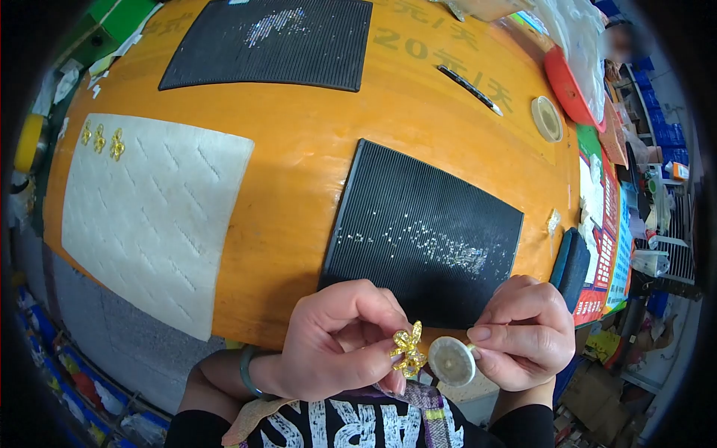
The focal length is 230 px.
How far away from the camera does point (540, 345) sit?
82 mm

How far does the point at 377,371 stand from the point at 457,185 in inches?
6.58

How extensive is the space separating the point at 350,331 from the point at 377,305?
42mm

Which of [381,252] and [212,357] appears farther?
[212,357]

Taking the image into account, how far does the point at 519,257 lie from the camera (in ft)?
0.73

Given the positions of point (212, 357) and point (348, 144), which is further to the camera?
point (212, 357)

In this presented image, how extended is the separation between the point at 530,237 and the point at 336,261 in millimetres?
236

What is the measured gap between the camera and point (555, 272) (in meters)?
0.23

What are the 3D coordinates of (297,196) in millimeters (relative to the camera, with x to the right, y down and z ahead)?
(-46, -28, 167)

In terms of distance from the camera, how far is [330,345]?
0.12 metres

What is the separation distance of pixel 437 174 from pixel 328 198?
96mm

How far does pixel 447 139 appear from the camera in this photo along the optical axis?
191mm

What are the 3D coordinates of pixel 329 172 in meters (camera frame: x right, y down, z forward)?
(-0.022, -0.047, 0.171)

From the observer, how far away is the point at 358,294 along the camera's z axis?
0.394ft

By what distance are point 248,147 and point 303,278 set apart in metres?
0.11

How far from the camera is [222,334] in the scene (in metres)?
0.16

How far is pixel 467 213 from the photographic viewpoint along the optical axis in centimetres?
19.7

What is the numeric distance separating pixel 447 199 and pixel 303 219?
0.12 m

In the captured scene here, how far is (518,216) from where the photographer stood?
210 mm

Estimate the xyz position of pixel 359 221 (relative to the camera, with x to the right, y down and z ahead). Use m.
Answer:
(0.001, -0.010, 0.175)
